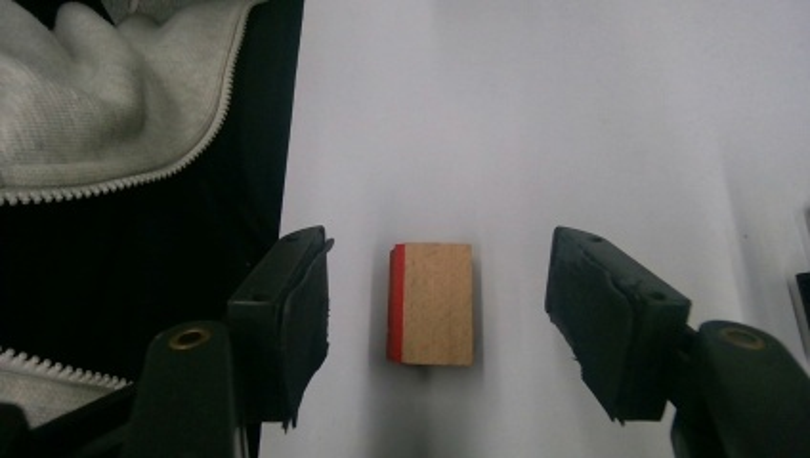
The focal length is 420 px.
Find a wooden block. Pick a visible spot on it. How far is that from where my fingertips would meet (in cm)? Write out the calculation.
Where the fingertips would meet: at (437, 253), depth: about 11.2 cm
Wooden block: at (432, 304), depth: about 12.2 cm
Forward = object depth - fingertip depth = 12.2 - 11.2 = 1.0 cm
Right of the fingertips: about -0.1 cm
Down from the fingertips: about 1.6 cm
Total distance = sqrt(forward^2 + right^2 + down^2) = sqrt(1.0^2 + (-0.1)^2 + 1.6^2) = 1.9 cm
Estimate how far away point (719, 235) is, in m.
0.136
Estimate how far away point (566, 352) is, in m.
0.130
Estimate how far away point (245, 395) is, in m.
0.068
